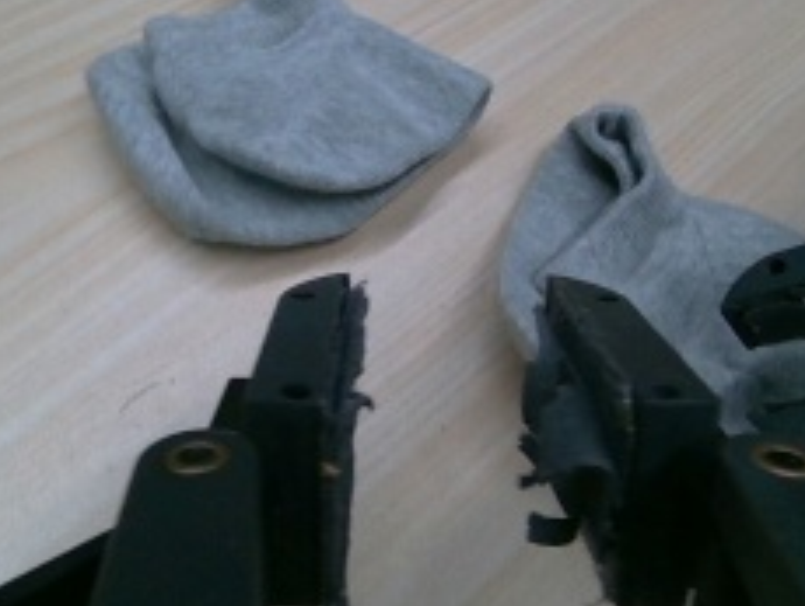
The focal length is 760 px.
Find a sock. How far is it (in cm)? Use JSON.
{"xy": [278, 106], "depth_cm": 18.3}
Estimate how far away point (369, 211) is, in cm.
17.9
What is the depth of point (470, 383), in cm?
16.4
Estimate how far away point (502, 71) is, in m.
0.217
